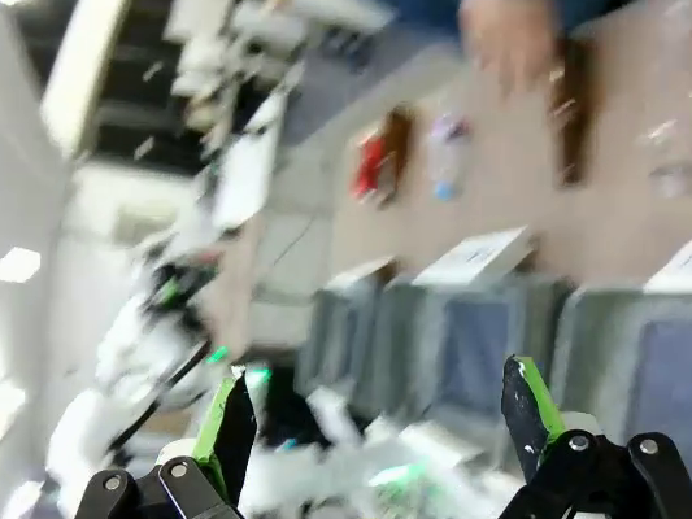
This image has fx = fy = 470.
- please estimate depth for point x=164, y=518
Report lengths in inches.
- 3.8 in.
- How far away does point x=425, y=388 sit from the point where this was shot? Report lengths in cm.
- 72.3 cm.
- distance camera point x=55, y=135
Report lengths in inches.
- 160.2 in.
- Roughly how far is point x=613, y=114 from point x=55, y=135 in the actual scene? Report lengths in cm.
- 496.5 cm.
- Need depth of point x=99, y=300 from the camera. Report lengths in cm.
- 480.5 cm.
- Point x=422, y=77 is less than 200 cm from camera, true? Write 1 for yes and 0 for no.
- 0
